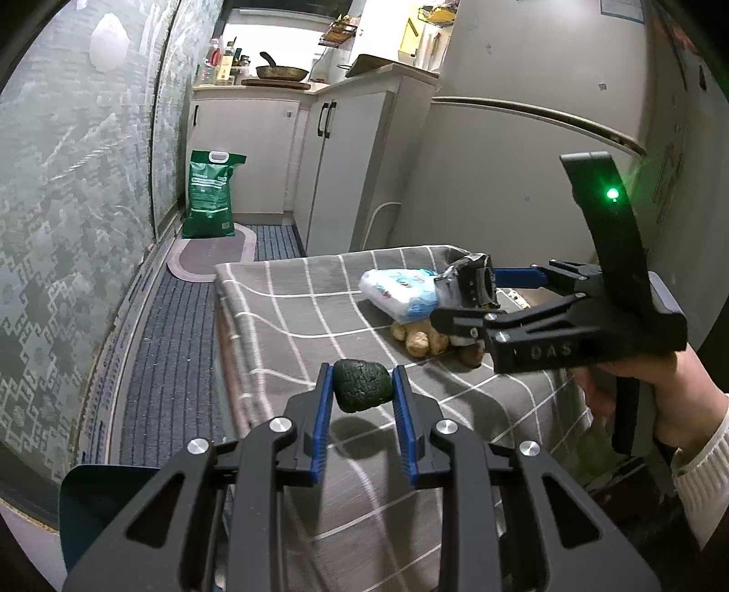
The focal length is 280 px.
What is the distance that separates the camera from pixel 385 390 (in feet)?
0.38

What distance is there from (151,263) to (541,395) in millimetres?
1066

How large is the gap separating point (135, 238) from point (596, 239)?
3.187ft

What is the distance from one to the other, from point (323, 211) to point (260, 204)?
64.5 cm

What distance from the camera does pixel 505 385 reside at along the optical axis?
0.541 feet

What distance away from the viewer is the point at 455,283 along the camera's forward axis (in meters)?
0.18

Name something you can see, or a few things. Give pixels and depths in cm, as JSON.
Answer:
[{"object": "green sack", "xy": [211, 196], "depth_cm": 108.1}, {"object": "grey checked cloth", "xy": [292, 314], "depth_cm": 19.4}, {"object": "dark green wrinkled avocado", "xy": [362, 385], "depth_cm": 11.5}, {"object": "fridge", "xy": [524, 173], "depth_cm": 27.1}]

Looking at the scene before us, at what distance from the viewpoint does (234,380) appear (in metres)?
0.13

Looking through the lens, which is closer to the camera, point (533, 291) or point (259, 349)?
point (259, 349)

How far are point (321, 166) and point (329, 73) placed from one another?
102.7 centimetres

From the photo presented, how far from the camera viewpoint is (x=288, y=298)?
20.7 centimetres

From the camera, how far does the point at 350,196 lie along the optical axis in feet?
2.08

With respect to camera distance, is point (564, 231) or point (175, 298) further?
point (175, 298)

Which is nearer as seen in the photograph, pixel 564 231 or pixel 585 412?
pixel 585 412

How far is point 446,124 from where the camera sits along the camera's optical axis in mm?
392

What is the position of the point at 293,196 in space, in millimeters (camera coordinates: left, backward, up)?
(357, -1356, 545)

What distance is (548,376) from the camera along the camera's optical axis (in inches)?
6.97

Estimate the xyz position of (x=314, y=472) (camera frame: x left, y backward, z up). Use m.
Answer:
(0.013, -0.064, -0.045)
